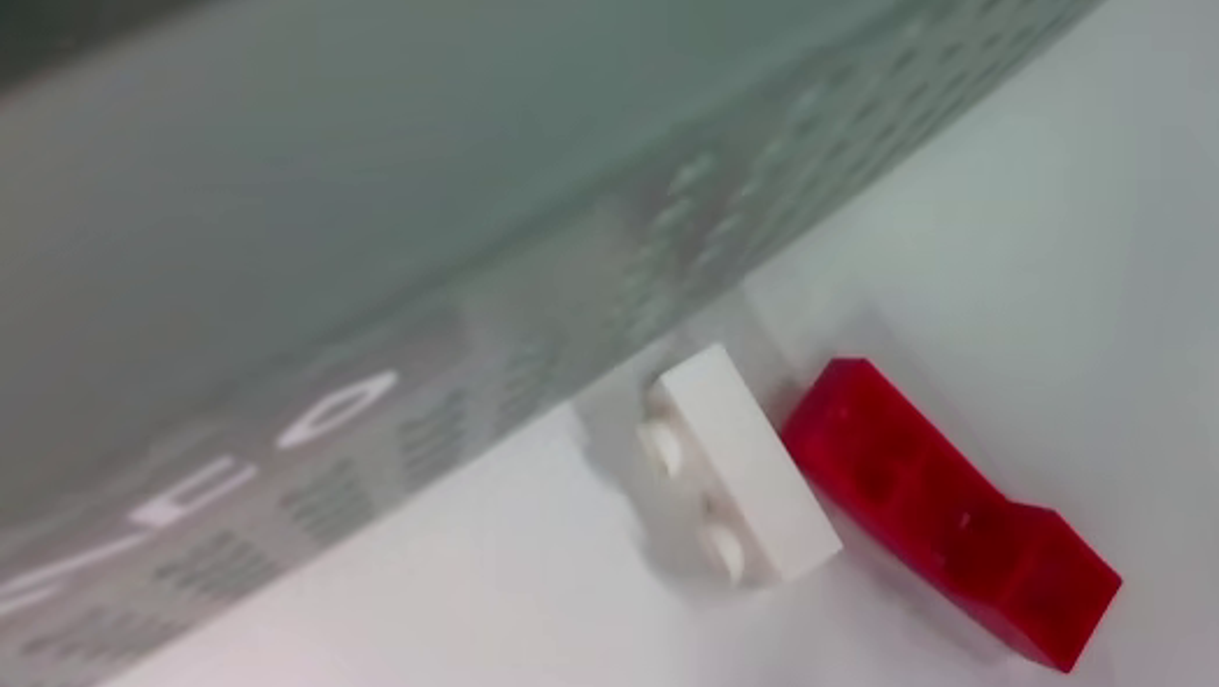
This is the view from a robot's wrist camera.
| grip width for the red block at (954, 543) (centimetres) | 1.6 |
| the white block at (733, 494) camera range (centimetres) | 18.0 |
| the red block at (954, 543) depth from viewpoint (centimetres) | 19.1 |
